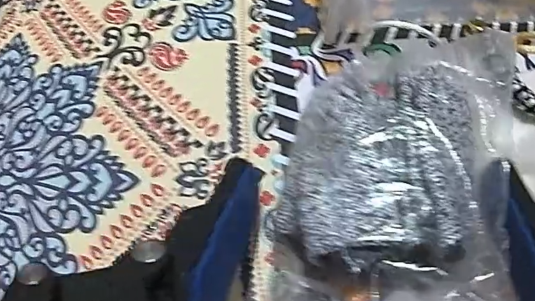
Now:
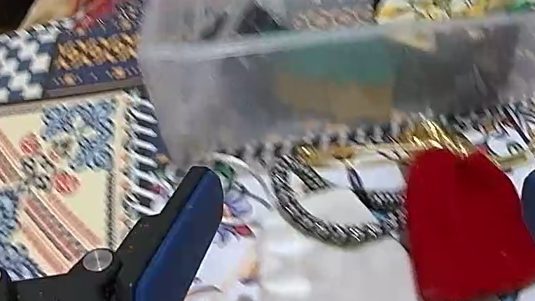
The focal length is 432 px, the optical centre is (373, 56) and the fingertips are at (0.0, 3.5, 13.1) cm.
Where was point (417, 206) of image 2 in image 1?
out of view
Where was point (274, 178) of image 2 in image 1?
[480, 48]
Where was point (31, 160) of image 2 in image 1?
[118, 30]
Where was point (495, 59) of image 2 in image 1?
out of view
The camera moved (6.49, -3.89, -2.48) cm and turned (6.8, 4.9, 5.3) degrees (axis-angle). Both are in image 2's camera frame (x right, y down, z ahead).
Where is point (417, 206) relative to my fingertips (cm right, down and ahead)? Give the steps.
Match in image 1: out of view, so can't triangulate
Depth by eye ~ 16.1 cm
Right of the camera ~ 1.7 cm
Down from the camera ~ 5.8 cm
From the fingertips = (right, down, depth) - fingertips = (1.7, 5.8, 16.1) - (0.0, 3.5, 13.1) = (1.7, 2.3, 3.0) cm
If I closed now, would that point be between the fingertips? no
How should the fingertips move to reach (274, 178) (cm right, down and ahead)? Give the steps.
Match in image 1: (480, 48)
Lens distortion: small
Corrected for the turn = (480, 48) rotated by (-6.8, -4.9, -5.3) degrees = (443, 91)
Disparity in x = 443 - 274 = 169 px
Pixels from centre = 443 - 373 = 70 px
Depth = (focal length * move right - pixels from centre * move ahead) / disparity = (432 * 6.49 - 70 * (-2.48)) / 169 = (2803.68 - (-173.6)) / 169 = 2977.28 / 169 = 17.6 cm
Right of the camera ~ -4.2 cm
Down from the camera ~ 5.2 cm
From the fingertips = (right, down, depth) - fingertips = (-4.2, 5.2, 17.6) - (0.0, 3.5, 13.1) = (-4.2, 1.7, 4.5) cm
If I closed now, would that point be between the fingertips? no
